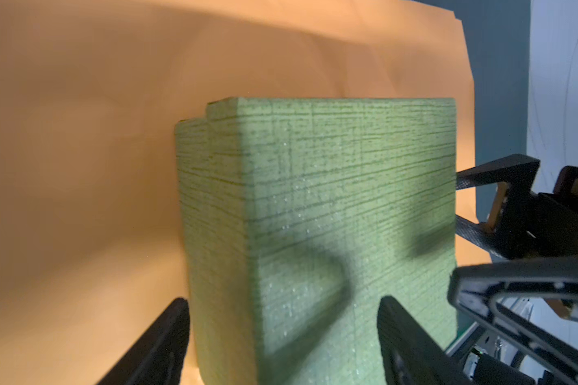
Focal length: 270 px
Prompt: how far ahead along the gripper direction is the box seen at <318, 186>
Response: 0.017 m.

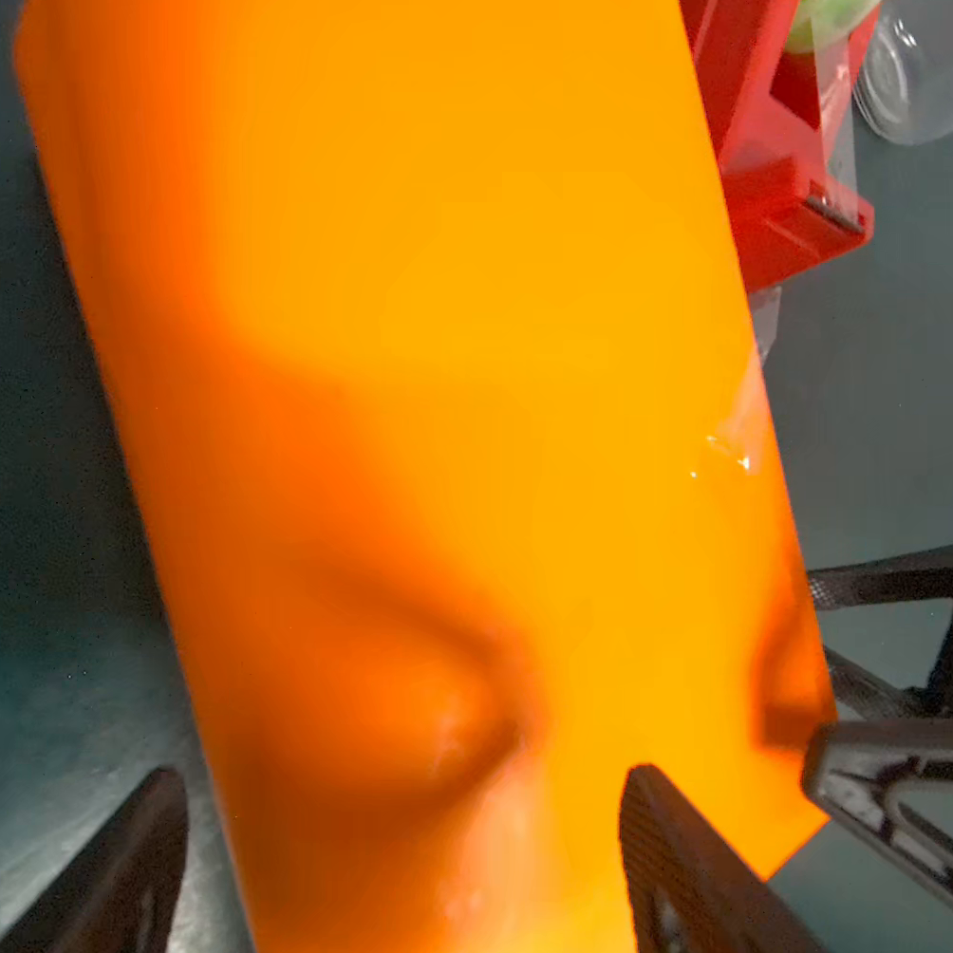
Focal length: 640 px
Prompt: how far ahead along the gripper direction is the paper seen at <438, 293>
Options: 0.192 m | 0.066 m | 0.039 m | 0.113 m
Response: 0.039 m

